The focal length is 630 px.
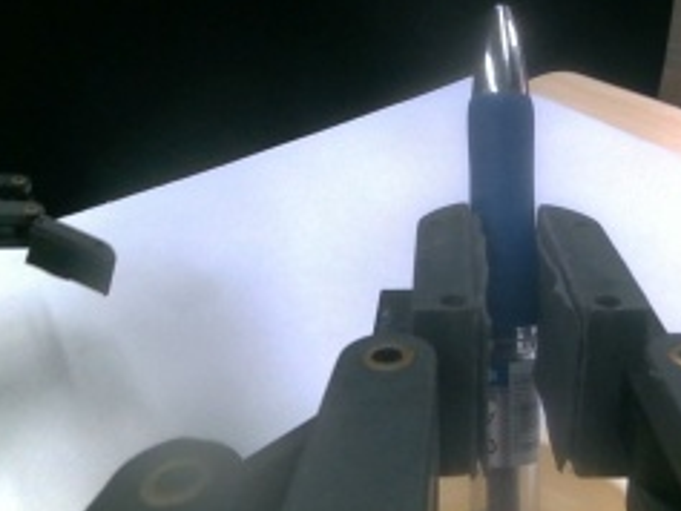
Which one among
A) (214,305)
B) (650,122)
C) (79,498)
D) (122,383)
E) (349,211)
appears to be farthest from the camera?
(650,122)

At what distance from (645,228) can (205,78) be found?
1.951 ft

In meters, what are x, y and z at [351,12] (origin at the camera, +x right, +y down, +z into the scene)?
(0.016, -0.322, 0.821)

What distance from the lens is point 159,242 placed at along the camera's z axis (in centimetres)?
42.7

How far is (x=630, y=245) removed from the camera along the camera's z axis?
318 millimetres

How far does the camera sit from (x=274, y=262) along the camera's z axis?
0.379m

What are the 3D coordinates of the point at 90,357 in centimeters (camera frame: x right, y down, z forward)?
(-12.3, 5.1, 34.3)

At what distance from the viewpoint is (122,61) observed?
2.413 ft

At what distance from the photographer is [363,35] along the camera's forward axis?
839 millimetres

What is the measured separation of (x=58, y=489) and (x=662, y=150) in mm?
383

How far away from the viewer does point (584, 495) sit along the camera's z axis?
214 millimetres

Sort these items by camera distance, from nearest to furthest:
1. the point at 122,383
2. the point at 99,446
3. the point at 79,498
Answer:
the point at 79,498, the point at 99,446, the point at 122,383

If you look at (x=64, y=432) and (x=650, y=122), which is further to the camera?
(x=650, y=122)

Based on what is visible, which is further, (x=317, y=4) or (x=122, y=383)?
(x=317, y=4)

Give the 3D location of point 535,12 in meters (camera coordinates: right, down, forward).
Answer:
(0.318, -0.397, 0.964)

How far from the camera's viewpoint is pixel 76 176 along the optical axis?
77.7cm

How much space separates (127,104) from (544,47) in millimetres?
658

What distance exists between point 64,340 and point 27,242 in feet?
0.248

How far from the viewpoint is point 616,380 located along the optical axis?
0.070m

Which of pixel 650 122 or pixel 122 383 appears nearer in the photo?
pixel 122 383

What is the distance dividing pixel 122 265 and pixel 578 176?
0.960ft

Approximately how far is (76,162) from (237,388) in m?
0.560

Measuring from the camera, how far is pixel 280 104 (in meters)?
0.832
